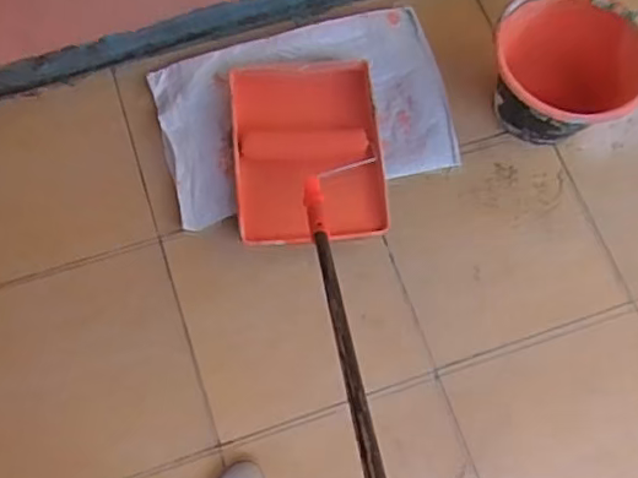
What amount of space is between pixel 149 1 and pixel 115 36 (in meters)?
0.09

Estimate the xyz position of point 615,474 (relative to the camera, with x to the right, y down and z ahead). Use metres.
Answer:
(0.508, 0.405, 1.177)

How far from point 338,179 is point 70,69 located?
58.8 centimetres

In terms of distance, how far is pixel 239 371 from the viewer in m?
1.22

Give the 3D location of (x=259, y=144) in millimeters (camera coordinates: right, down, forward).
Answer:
(-113, -181, 1302)

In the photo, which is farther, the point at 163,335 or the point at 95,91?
the point at 95,91

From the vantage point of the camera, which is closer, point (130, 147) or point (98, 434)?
point (98, 434)

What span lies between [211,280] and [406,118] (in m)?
0.50

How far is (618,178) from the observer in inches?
53.38

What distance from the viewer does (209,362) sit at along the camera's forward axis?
47.95 inches

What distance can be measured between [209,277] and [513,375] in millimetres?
577

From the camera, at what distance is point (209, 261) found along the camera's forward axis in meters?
1.28

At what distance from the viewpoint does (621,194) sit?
1.35 metres

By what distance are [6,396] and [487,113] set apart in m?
1.06

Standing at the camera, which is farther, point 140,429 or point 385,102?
point 385,102

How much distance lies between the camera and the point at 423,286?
4.137 ft

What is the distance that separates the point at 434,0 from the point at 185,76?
520 millimetres

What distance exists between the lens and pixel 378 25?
1.38m

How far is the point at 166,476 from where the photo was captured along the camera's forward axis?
1.15 m

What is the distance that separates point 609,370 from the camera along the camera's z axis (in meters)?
1.22

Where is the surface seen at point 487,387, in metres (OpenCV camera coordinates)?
(0.297, 0.262, 1.205)
